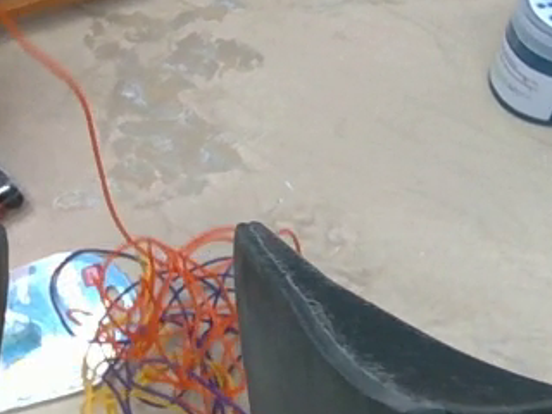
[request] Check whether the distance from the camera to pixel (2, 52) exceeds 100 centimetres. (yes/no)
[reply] no
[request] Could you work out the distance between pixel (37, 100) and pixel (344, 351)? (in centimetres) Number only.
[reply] 43.3
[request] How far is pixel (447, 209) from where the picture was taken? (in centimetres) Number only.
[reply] 44.4
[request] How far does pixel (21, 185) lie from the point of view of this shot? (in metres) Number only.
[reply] 0.441
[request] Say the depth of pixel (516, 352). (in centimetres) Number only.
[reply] 40.1
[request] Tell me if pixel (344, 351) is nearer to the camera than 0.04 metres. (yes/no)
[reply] no
